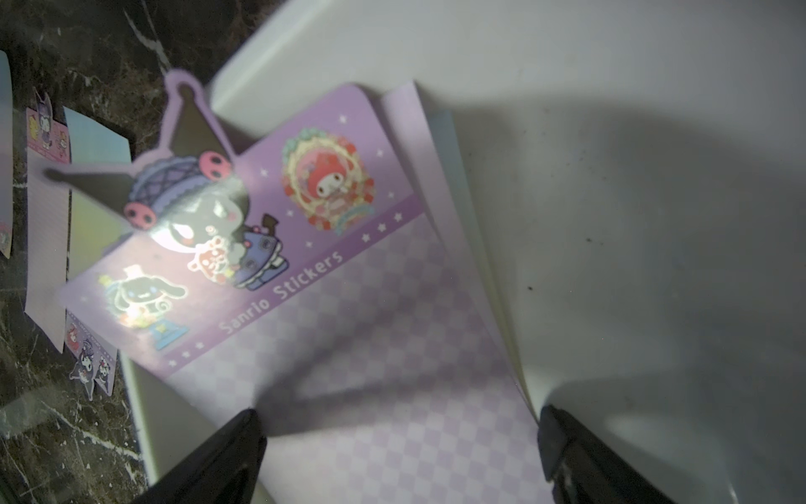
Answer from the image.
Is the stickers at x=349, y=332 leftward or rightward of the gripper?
left
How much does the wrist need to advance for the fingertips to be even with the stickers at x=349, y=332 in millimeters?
8
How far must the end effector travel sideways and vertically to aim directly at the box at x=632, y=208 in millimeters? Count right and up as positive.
68, 63
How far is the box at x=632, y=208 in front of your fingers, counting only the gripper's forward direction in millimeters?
18
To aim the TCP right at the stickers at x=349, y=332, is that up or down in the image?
up
